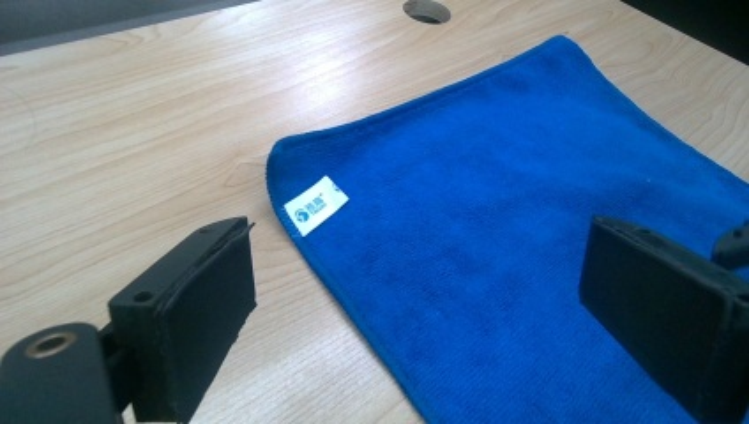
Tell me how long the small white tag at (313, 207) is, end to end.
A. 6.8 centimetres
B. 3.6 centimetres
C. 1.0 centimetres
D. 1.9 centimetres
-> B
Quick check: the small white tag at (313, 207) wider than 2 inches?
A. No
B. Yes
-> A
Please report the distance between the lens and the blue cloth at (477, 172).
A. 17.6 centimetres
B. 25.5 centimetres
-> B
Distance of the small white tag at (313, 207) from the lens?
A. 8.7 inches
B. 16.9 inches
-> A
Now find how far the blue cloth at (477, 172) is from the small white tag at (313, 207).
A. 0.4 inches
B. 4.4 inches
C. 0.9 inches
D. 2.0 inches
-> B
